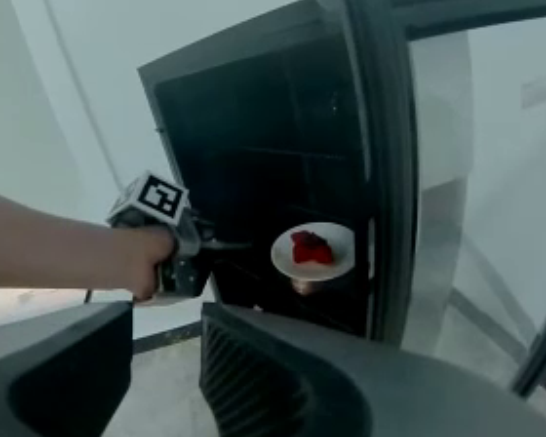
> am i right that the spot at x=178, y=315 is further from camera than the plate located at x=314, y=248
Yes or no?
yes
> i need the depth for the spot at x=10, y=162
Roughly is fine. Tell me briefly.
Depth: 785 mm.
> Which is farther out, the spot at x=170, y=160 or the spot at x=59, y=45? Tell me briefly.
Looks like the spot at x=59, y=45.
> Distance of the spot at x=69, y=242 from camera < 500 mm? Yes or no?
yes
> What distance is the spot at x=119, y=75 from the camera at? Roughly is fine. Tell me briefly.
Depth: 702 mm.
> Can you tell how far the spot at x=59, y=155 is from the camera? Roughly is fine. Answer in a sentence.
The spot at x=59, y=155 sits about 851 mm away.
